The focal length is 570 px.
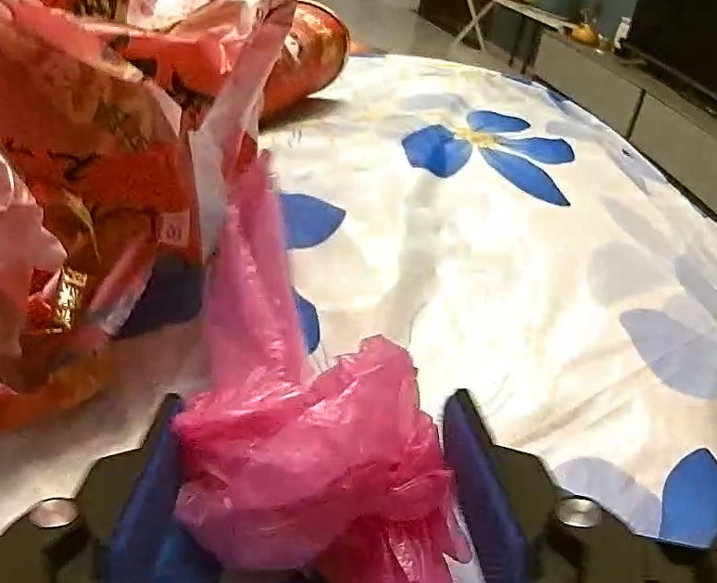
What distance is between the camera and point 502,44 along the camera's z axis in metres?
3.020

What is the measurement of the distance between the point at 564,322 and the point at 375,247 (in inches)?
2.84

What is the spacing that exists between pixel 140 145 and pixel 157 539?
0.092 meters

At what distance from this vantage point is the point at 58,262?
11.8 centimetres

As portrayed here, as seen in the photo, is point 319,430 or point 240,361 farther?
point 240,361

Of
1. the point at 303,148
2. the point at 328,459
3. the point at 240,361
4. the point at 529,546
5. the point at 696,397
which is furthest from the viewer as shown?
the point at 303,148

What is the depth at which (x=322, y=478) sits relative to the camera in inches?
3.65

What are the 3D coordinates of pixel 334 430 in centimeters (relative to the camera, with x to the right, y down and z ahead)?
(-0.4, 2.4, 9.6)

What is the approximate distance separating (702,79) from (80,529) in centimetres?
220.6

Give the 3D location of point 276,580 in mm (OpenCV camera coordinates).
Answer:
(-17, 65, 114)

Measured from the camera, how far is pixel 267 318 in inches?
4.81

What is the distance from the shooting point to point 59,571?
63mm

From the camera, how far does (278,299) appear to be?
0.126 metres

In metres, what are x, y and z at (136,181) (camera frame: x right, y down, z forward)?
(-0.056, -0.028, 0.134)

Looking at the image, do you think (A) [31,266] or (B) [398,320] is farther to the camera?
(B) [398,320]

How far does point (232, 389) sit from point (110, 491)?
0.121 ft

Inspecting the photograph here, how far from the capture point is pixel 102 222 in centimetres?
13.1

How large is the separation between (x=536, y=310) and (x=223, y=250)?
108 millimetres

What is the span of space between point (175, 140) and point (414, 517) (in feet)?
0.330

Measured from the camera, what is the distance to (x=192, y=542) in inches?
4.56

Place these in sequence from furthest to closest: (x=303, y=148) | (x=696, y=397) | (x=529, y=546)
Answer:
(x=303, y=148) > (x=696, y=397) > (x=529, y=546)

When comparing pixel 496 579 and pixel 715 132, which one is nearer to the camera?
pixel 496 579

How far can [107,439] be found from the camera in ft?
0.428
